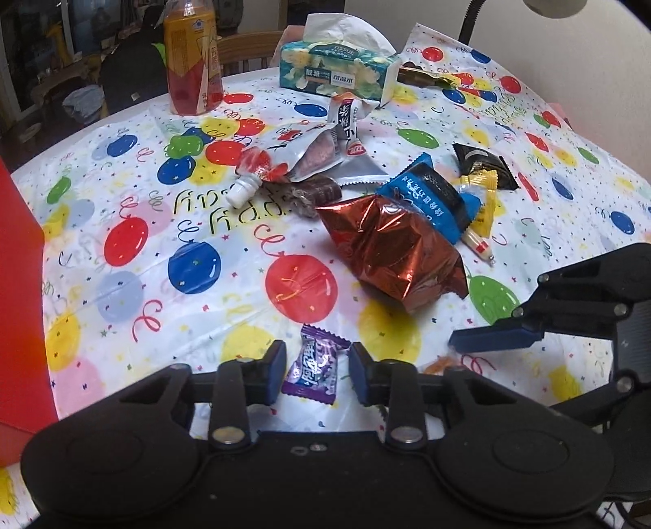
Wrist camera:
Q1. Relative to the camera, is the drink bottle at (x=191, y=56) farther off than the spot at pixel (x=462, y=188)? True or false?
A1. true

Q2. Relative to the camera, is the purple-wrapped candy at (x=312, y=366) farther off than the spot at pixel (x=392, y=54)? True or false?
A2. false

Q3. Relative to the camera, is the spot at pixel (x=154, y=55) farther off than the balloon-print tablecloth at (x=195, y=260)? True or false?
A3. true

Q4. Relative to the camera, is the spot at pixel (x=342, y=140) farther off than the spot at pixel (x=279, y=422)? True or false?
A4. true

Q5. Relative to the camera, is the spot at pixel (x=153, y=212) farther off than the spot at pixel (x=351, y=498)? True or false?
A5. true

